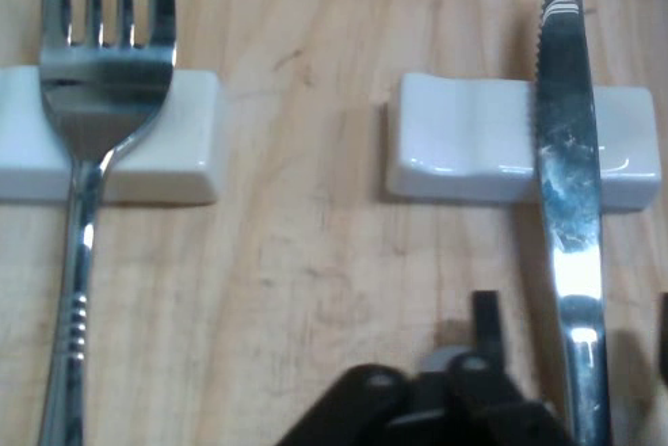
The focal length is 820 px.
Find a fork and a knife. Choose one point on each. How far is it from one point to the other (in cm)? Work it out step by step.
Fork: at (83, 147), depth: about 20.1 cm
Knife: at (569, 189), depth: about 21.5 cm
Gap in the image plane: about 12.1 cm
Depth gap = 21.5 - 20.1 = 1.4 cm
Straight-line distance = sqrt(gap in the image plane^2 + depth gap^2) = sqrt(12.1^2 + 1.4^2) = 12.2 cm
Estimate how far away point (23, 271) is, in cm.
20.5
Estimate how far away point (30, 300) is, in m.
0.20
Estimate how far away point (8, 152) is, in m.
0.20
